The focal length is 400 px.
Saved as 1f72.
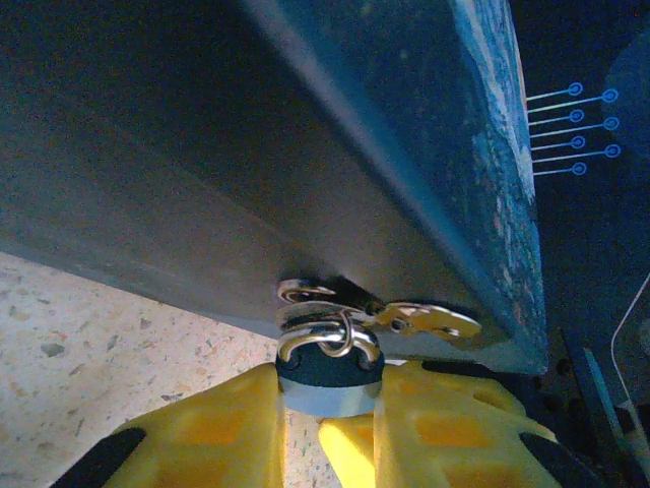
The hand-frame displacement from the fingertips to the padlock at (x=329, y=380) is 0.0 cm left, 1.0 cm up and 0.7 cm back.
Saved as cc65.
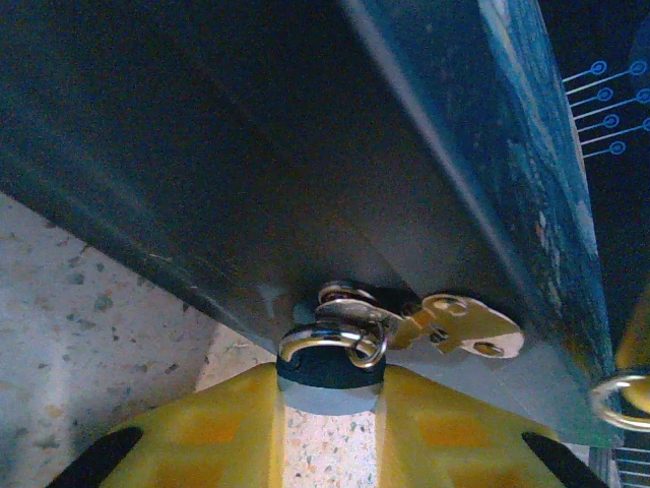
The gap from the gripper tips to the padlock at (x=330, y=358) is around 1.3 cm.
